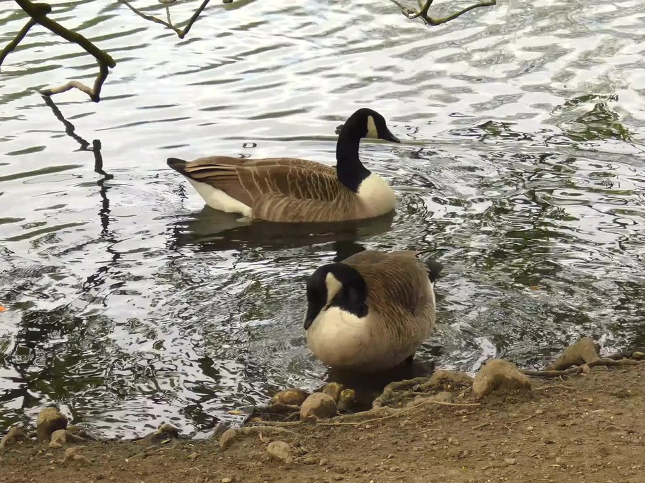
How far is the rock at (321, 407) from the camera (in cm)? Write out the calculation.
Opposite edges: (300, 406), (337, 406)
True size ≈ 22.0 cm
Size in the image = 337 − 300 = 37 px
Focal length ≈ 980 px
Distance = focal length × true size ÷ size in the image = 980 × 22.0 ÷ 37 = 582.7 cm
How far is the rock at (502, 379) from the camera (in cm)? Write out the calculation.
Opposite edges: (472, 390), (530, 378)
True size ≈ 34.6 cm
Size in the image = √((530 − 472)² + (390 − 378)²) = 59 px
Distance = focal length × true size ÷ size in the image = 980 × 34.6 ÷ 59 = 574.7 cm
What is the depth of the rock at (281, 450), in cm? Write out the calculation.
Opposite edges: (266, 446), (292, 458)
True size ≈ 15.0 cm
Size in the image = √((292 − 266)² + (458 − 446)²) = 29 px
Distance = focal length × true size ÷ size in the image = 980 × 15.0 ÷ 29 = 506.9 cm
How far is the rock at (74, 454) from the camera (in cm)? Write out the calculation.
Opposite edges: (62, 461), (90, 461)
True size ≈ 15.7 cm
Size in the image = 90 − 62 = 28 px
Distance = focal length × true size ÷ size in the image = 980 × 15.7 ÷ 28 = 549.5 cm
